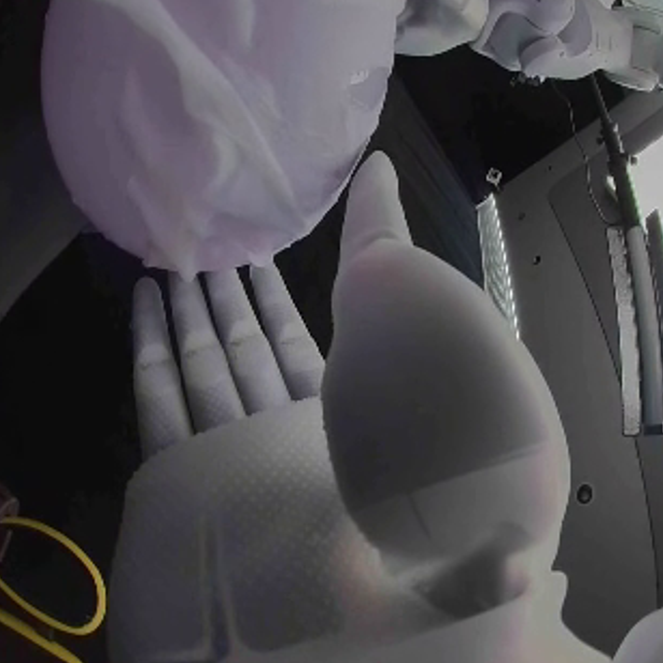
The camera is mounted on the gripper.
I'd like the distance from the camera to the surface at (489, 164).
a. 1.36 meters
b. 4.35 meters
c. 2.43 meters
c. 2.43 meters
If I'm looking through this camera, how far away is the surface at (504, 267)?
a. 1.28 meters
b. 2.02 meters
b. 2.02 meters
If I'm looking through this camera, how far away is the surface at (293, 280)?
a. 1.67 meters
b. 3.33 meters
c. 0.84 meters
c. 0.84 meters
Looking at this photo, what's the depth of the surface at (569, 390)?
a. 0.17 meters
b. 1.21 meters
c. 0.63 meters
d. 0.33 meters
b. 1.21 meters
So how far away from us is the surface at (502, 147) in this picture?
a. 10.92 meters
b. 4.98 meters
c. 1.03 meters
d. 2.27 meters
d. 2.27 meters
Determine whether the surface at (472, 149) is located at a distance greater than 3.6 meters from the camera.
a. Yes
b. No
b. No
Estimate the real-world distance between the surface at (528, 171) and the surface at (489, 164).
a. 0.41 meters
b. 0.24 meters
a. 0.41 meters
